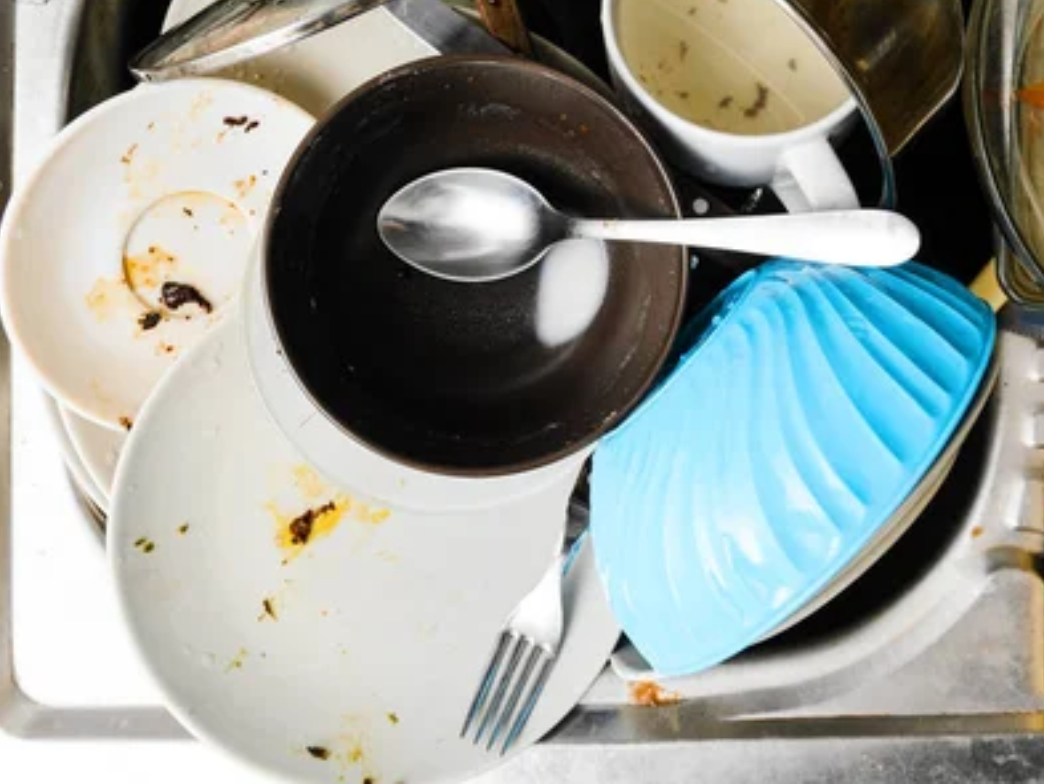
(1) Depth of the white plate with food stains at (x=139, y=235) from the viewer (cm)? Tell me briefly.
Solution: Around 65.8 cm.
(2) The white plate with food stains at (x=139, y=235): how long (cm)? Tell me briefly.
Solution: close to 13.8 cm
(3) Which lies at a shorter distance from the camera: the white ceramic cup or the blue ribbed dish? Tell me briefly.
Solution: Closer: the blue ribbed dish
